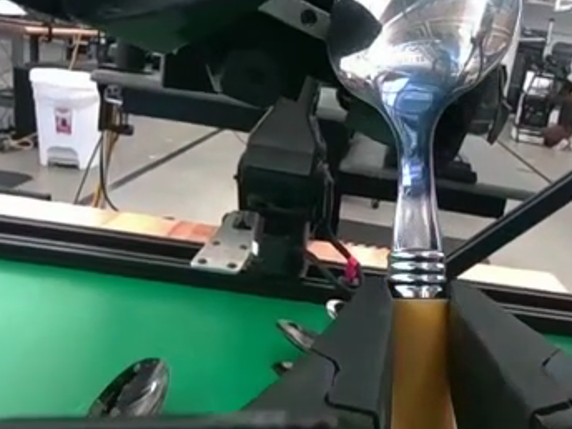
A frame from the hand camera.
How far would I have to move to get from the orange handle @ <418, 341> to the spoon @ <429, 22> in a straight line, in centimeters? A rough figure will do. 6 centimeters
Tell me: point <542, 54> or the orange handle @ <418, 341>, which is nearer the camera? the orange handle @ <418, 341>
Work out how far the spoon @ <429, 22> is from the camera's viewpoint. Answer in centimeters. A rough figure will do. 11 centimeters
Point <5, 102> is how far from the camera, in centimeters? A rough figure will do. 429 centimeters
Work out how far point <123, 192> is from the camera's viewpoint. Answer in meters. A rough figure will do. 3.34 meters
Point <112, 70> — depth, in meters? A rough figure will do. 0.97 meters
